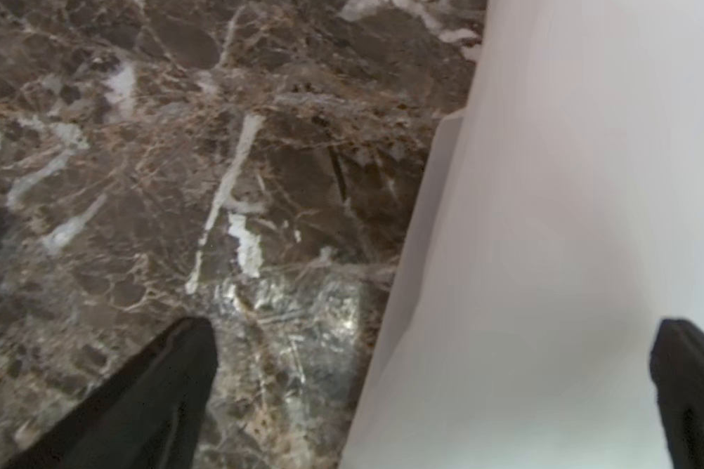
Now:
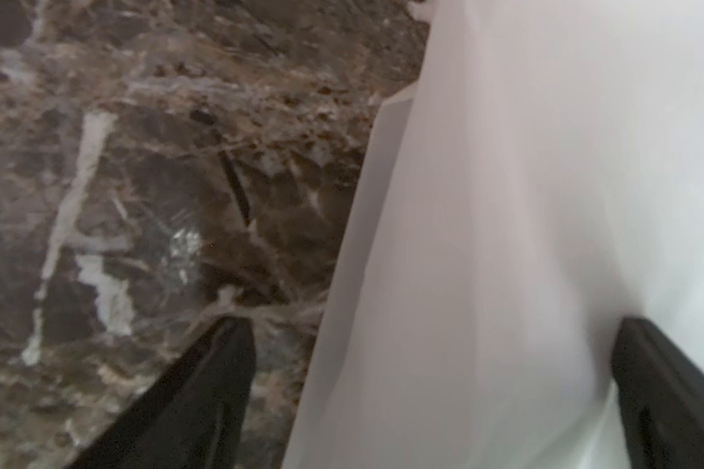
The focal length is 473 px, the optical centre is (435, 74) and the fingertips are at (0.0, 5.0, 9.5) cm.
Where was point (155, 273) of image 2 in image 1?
[279, 232]
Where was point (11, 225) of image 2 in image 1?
[191, 189]
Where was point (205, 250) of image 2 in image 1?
[314, 218]
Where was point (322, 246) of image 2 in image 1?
[395, 221]
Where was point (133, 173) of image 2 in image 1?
[272, 158]
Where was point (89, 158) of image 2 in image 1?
[244, 145]
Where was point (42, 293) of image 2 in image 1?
[204, 240]
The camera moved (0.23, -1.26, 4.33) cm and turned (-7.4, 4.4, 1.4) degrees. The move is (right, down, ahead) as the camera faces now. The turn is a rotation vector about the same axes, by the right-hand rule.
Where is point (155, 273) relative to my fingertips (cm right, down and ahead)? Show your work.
In image 1: (279, 232)
Lens distortion: small
Without the rotation = (279, 232) rotated by (7.4, -4.4, -1.4) degrees = (247, 174)
Shift in y = 174 - 273 = -99 px
Pixels from centre = 174 - 74 = 100 px
Depth = (focal length * move down - pixels from centre * move ahead) / shift = (473 * (-1.26) - 100 * 4.33) / (-99) = (-595.98 - 433) / (-99) = -1028.98 / (-99) = 10.4 cm
Right of the camera ≈ -6.2 cm
Down from the camera ≈ 4.1 cm
Offset = (right, down, depth) - fingertips = (-6.2, 4.1, 10.4) - (0.0, 5.0, 9.5) = (-6.2, -0.9, 0.9) cm
Between the fingers? no
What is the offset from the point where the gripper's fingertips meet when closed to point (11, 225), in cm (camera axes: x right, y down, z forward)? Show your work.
In image 1: (191, 189)
Lens distortion: small
Without the rotation = (191, 189) rotated by (7.4, -4.4, -1.4) degrees = (152, 136)
Shift in x = 152 - 11 = 141 px
Pixels from centre = 152 - 435 = -283 px
Depth = (focal length * move right - pixels from centre * move ahead) / shift = (473 * 0.23 - (-283) * 4.33) / 141 = (108.79 - (-1225.39)) / 141 = 1334.18 / 141 = 9.5 cm
Right of the camera ≈ -8.5 cm
Down from the camera ≈ 2.8 cm
Offset = (right, down, depth) - fingertips = (-8.5, 2.8, 9.5) - (0.0, 5.0, 9.5) = (-8.5, -2.2, 0.0) cm
Between the fingers? no
